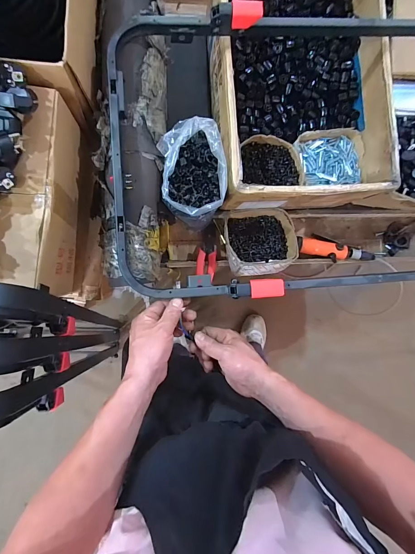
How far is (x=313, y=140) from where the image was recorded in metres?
0.700

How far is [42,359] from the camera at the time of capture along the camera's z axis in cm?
47.2

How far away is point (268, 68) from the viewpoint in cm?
66.6

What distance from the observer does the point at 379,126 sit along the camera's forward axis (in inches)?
24.99

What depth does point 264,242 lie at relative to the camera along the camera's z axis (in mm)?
730

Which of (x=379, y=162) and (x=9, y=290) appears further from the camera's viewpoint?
(x=379, y=162)

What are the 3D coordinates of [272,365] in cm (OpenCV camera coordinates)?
(29.8, 39.9, 148.0)

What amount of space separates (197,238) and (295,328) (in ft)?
2.893

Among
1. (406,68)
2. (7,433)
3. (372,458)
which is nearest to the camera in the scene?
(372,458)

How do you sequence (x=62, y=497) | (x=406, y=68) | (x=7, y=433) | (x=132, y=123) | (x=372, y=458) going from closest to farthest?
(x=62, y=497) < (x=372, y=458) < (x=132, y=123) < (x=406, y=68) < (x=7, y=433)

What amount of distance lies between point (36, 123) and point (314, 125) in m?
0.619

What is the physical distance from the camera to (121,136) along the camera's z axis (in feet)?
1.596

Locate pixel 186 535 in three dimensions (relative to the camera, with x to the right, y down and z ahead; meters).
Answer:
(-0.019, 0.210, 0.272)

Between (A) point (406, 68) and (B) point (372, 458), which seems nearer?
(B) point (372, 458)

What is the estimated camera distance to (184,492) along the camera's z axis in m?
0.324

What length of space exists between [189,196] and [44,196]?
256mm

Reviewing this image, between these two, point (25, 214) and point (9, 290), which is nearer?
point (9, 290)

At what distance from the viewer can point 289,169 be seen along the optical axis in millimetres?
677

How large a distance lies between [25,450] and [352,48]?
187.5 centimetres

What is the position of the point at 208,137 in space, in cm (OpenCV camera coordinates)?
(0.1, -27.5, 55.5)

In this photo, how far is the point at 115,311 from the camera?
1432 mm

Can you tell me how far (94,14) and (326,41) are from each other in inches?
20.65

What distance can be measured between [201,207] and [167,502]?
42.4 cm
